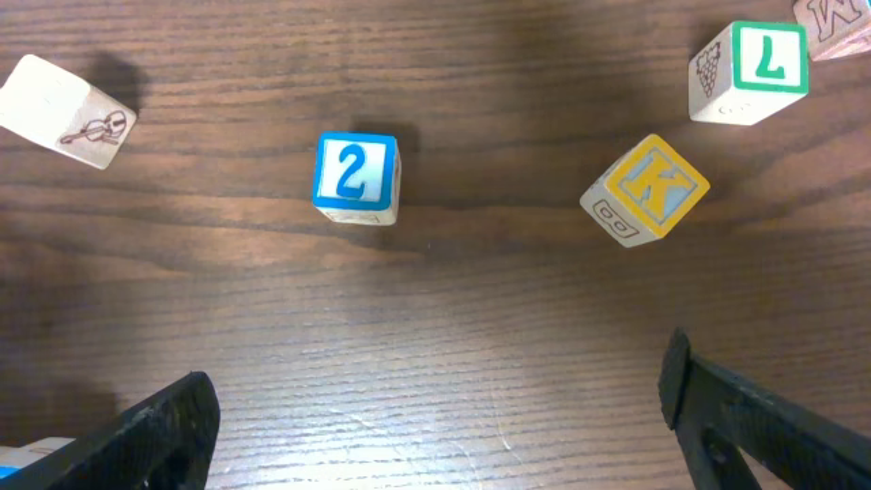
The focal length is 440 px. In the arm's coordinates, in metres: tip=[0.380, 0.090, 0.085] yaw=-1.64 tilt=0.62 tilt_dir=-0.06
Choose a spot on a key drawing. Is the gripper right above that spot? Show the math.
Key drawing: pixel (100, 129)
Where the gripper would land: (432, 368)
Offset right in the picture ≈ -0.141 m
Offset up in the picture ≈ 0.096 m
Picture right, in the arm's axes = (cos(yaw), sin(yaw)) = (cos(-1.64), sin(-1.64)) = (-0.069, -0.998)
Picture up, in the arm's axes = (-sin(yaw), cos(yaw)) = (0.998, -0.069)
Move = offset right × picture right + offset up × picture up = -0.141 × (-0.069, -0.998) + 0.096 × (0.998, -0.069) = (0.106, 0.134) m
Goal = tip + move = (0.380, 0.090) + (0.106, 0.134) = (0.486, 0.224) m
Distance to move = √(0.106² + 0.134²) = 0.171 m
Lined up (within 0.02 m)? 0.171 ≥ 0.02, so no
